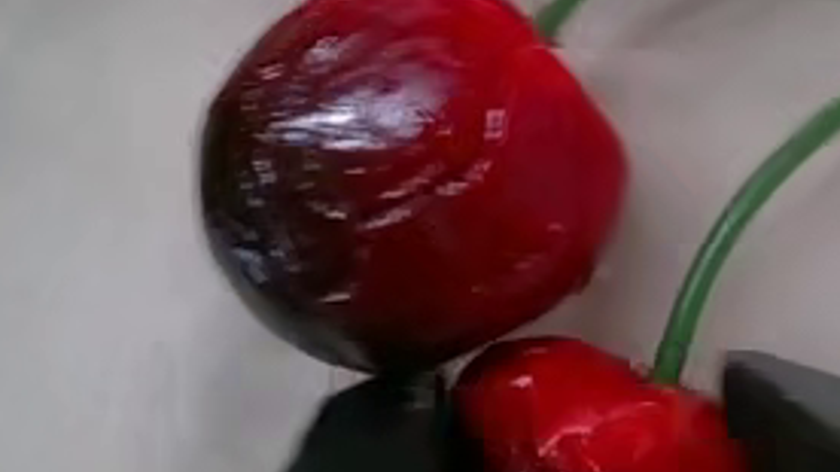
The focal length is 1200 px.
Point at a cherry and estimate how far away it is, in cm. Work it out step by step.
Position in the image: (412, 172)
Edge pixels: (241, 295), (555, 59)
Apparent span = √((555 − 241)² + (295 − 59)²) = 393 px
Physical span ≈ 2.9 cm
Depth = focal length × physical span ÷ apparent span = 1200 × 2.9 ÷ 393 = 8.9 cm
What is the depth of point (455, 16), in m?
0.09
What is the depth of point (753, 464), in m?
0.09
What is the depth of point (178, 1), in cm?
10.8
